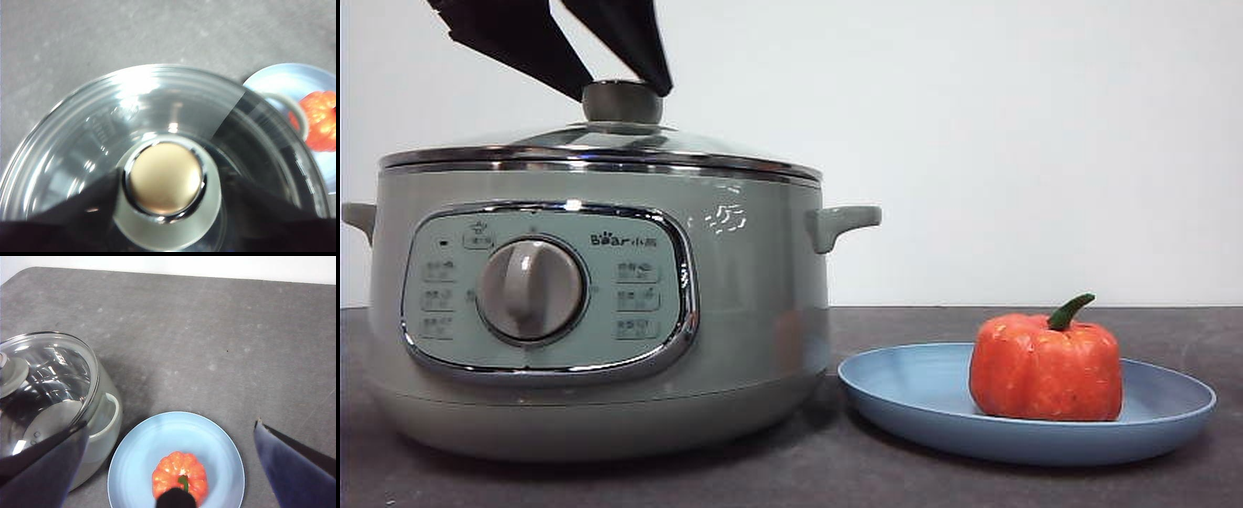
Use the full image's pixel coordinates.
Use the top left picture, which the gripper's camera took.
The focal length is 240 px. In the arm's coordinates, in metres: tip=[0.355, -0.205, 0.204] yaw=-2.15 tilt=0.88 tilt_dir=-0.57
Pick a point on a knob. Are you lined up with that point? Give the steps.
Knob: at (165, 179)
Where the gripper would land if lowered straight down: (171, 174)
Offset right in the image ≈ -0.003 m
Offset up in the image ≈ -0.006 m
Image right, in the arm's axes = (cos(yaw), sin(yaw)) = (cos(-2.15), sin(-2.15)) = (-0.547, -0.837)
Image up, in the arm's axes = (-sin(yaw), cos(yaw)) = (0.837, -0.547)
Move = offset right × image right + offset up × image up = -0.003 × (-0.547, -0.837) + (-0.006) × (0.837, -0.547) = (-0.003, 0.006) m
Goal = tip + move = (0.355, -0.205) + (-0.003, 0.006) = (0.352, -0.199) m
Length of the move = √((-0.003)² + 0.006²) = 0.007 m
Lined up (within 0.02 m)? 0.007 < 0.02, so yes
